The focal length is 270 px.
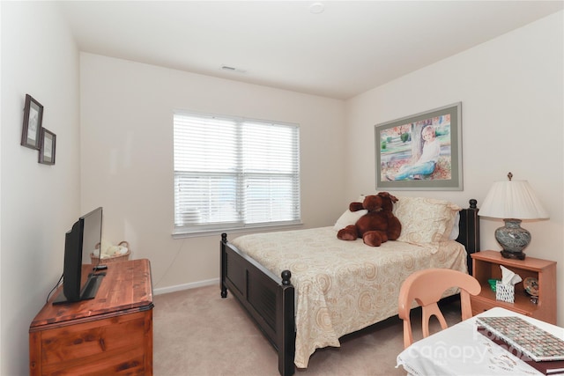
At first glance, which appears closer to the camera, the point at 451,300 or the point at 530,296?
the point at 530,296

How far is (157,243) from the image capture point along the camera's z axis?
3191 millimetres

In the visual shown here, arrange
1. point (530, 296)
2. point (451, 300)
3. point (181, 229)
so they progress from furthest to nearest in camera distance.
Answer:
1. point (181, 229)
2. point (451, 300)
3. point (530, 296)

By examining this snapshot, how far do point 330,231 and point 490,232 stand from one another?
1589 mm

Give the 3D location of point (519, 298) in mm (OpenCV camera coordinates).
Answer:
(1980, 926, 2264)

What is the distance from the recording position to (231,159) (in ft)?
11.9

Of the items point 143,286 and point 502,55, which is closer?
point 143,286

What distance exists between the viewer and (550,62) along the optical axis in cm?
226

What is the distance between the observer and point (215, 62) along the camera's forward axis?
3059 mm

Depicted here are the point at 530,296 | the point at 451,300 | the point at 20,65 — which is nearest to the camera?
the point at 20,65

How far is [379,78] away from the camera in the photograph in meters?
3.60

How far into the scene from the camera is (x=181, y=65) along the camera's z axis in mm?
3158

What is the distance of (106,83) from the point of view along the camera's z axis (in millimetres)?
2951

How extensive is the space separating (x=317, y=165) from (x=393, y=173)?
3.71 feet

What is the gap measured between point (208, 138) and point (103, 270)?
6.46 ft

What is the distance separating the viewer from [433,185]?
10.4 ft

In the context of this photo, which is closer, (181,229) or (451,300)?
(451,300)

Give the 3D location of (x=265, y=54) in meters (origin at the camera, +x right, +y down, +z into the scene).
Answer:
(-0.17, -1.42, 2.88)

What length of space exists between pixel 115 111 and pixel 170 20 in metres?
1.27

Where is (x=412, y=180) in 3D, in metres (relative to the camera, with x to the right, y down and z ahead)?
(1.63, -0.10, 3.39)

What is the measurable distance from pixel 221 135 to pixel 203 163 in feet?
1.47

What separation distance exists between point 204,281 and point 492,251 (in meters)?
3.16

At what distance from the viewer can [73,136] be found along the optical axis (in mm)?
2590
